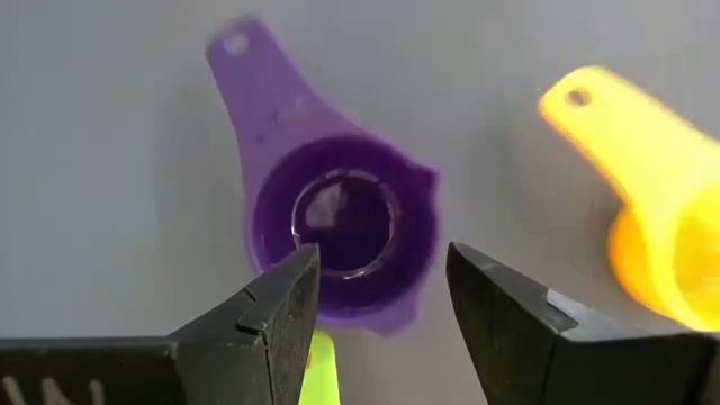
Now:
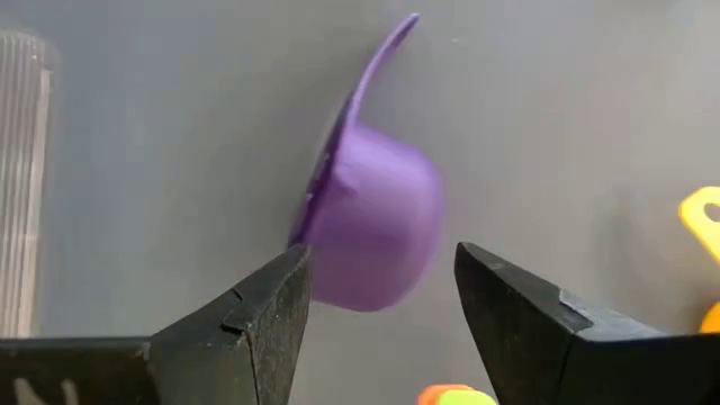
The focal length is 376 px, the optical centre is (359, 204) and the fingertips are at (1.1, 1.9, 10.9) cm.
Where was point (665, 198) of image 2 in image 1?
[526, 98]
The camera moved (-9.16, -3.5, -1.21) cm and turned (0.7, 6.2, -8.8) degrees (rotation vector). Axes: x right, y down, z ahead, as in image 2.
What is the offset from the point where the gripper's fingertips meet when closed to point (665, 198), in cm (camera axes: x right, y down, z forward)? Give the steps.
Match in image 1: (526, 98)
Lens distortion: small
Corrected for the turn = (526, 98) rotated by (-0.7, -6.2, 8.8) degrees = (492, 130)
Disparity in x = 492 - 665 = -173 px
Pixels from centre = 492 - 359 = 133 px
Depth = (focal length * move right - pixels from centre * move ahead) / disparity = (376 * (-9.16) - 133 * (-1.21)) / (-173) = (-3444.16 - (-160.93)) / (-173) = -3283.23 / (-173) = 19.0 cm
Right of the camera: about 15.7 cm
Down from the camera: about -0.3 cm
Offset = (right, down, depth) - fingertips = (15.7, -0.3, 19.0) - (1.1, 1.9, 10.9) = (14.6, -2.2, 8.1) cm
Between the fingers? no
